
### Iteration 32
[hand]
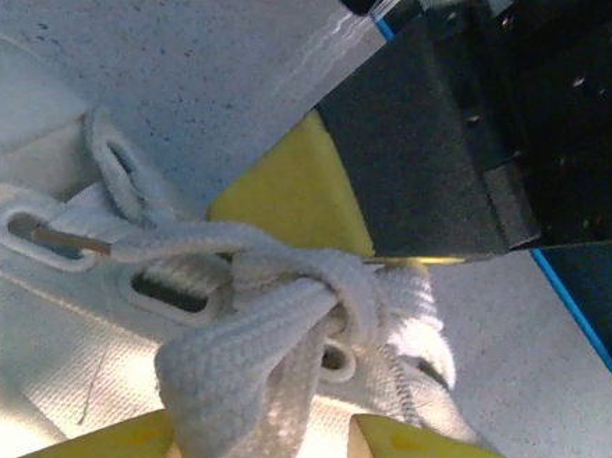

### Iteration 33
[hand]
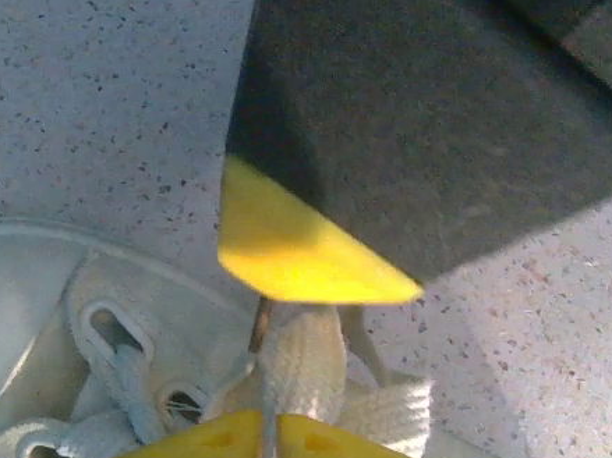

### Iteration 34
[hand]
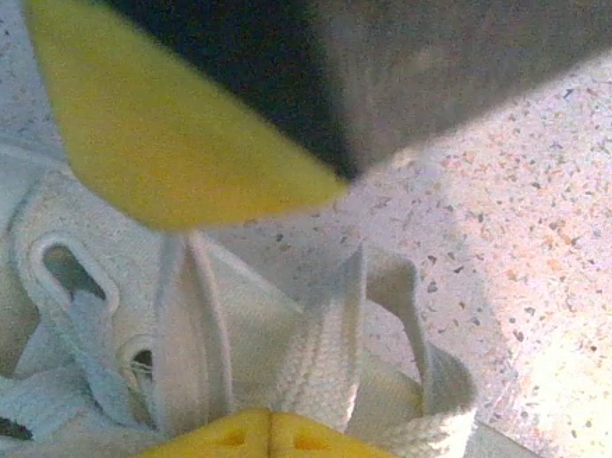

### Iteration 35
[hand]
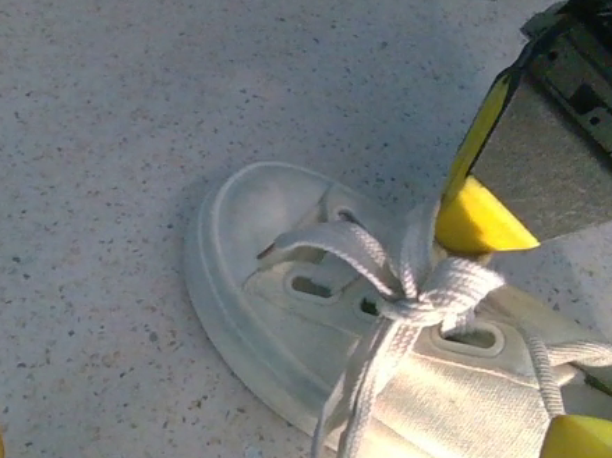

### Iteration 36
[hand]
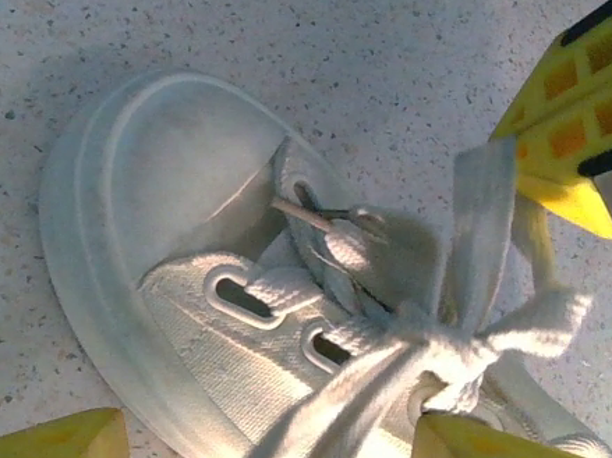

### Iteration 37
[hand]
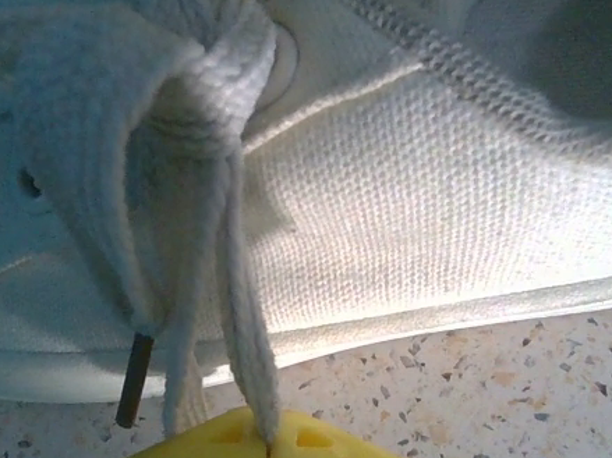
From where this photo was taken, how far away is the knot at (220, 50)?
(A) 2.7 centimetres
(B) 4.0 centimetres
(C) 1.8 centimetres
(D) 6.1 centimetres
(D)
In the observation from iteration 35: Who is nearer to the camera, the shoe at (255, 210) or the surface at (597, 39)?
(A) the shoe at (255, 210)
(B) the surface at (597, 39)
(B)
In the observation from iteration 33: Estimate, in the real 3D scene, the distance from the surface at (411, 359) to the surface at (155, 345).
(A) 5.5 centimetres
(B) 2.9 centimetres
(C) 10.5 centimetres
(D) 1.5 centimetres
(C)
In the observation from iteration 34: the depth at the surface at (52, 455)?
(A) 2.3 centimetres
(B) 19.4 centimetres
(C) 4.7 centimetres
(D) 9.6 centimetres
(D)
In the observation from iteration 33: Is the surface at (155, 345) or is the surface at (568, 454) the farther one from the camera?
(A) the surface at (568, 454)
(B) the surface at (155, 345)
(A)
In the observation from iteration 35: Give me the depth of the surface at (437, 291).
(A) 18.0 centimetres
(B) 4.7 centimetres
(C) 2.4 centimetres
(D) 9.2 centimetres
(A)
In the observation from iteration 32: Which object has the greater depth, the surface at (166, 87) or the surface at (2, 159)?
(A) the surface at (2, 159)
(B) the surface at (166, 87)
(B)
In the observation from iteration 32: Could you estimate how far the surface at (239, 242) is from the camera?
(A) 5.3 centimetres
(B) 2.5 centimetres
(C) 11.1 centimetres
(C)
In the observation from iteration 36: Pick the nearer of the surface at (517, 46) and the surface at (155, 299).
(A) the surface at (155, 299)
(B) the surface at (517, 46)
(A)
